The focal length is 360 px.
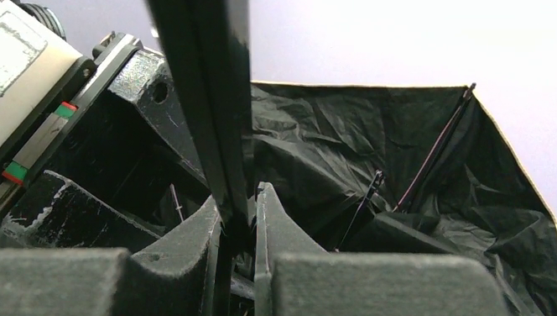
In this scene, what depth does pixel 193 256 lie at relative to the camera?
0.247ft

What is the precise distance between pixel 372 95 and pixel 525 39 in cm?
23.8

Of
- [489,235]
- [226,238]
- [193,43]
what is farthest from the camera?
[489,235]

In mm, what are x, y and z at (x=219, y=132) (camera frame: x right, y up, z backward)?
(-11, 5, -65)

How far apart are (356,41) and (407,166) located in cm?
29.8

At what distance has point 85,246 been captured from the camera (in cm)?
12.3

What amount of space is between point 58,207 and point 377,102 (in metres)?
0.339

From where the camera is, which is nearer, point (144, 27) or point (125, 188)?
point (125, 188)

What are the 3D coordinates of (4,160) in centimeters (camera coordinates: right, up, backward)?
(-8.5, -0.1, -10.8)

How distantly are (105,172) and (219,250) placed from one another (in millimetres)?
70

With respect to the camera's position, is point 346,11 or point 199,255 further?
point 346,11

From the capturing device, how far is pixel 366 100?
1.296 ft

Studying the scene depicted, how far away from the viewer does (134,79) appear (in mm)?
127

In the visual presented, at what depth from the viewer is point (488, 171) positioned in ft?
1.183

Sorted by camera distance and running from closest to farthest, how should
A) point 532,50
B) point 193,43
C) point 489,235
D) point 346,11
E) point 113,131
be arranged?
point 193,43 → point 113,131 → point 489,235 → point 532,50 → point 346,11

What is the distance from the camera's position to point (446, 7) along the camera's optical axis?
0.511 meters

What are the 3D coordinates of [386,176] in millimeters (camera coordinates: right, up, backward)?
(111, -18, -383)

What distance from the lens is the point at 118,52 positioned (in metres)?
0.131

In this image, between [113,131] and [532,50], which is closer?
[113,131]

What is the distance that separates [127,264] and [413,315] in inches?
1.14

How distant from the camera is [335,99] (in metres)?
0.402

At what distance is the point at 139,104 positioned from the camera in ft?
0.409

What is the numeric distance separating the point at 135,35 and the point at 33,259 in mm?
685
